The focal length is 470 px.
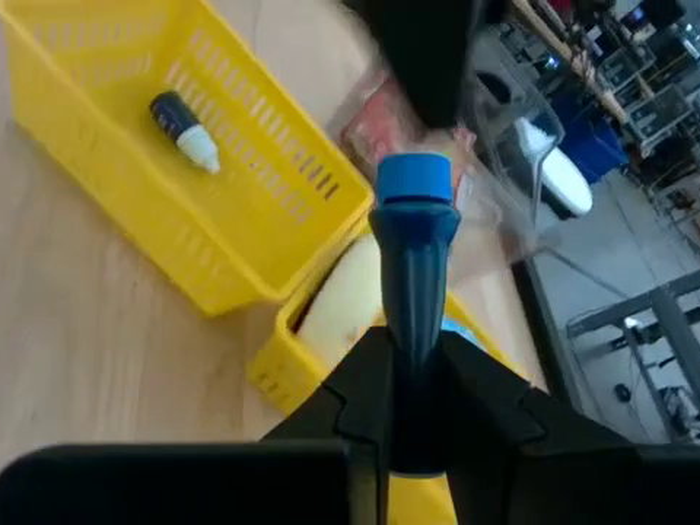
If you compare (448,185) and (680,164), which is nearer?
(448,185)

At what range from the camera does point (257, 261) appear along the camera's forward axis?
26.3cm

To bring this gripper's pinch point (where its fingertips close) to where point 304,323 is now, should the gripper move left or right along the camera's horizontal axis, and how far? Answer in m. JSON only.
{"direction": "left", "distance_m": 0.032}

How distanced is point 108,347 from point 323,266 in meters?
0.094

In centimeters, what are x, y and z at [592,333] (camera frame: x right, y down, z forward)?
(146.7, 42.7, 280.3)

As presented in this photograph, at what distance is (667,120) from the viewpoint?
4484mm

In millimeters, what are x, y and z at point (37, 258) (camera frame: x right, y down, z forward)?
(-126, -1, 191)

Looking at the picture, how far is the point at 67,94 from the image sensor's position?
177mm

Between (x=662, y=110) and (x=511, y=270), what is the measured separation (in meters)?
5.145

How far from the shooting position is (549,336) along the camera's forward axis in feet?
1.428

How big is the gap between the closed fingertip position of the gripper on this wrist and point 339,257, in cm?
11.7

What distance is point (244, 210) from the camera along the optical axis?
0.911ft

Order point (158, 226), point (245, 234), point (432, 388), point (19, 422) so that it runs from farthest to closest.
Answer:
point (245, 234) → point (158, 226) → point (19, 422) → point (432, 388)

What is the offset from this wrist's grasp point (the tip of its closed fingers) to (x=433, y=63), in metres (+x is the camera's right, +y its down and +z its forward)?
(0.006, -0.065, 0.000)

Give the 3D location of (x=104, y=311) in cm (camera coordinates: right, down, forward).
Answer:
(-10.2, 2.0, 19.9)

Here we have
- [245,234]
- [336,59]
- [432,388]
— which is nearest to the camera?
[432,388]

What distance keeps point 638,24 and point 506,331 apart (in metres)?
4.852

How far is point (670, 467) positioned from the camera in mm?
34

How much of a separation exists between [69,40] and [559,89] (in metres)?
3.051

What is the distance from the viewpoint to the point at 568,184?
1.706 meters

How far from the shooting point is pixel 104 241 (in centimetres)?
21.3

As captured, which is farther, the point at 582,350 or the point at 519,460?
the point at 582,350

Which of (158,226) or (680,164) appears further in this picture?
(680,164)

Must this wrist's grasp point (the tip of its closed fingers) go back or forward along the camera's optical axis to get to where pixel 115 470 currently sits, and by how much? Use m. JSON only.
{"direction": "back", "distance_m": 0.073}

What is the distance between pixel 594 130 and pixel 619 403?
158.6 cm

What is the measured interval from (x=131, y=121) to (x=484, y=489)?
253 mm

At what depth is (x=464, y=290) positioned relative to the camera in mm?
403
